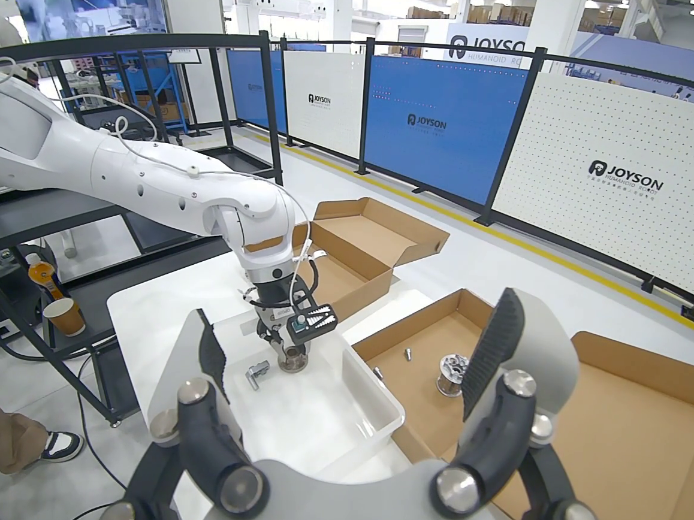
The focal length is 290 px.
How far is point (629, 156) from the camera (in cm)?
142.5
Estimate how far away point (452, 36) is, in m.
2.900
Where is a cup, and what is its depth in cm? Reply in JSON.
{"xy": [64, 313], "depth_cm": 71.8}
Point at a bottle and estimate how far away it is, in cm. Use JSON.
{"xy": [43, 276], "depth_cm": 72.6}
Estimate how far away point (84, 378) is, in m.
1.023
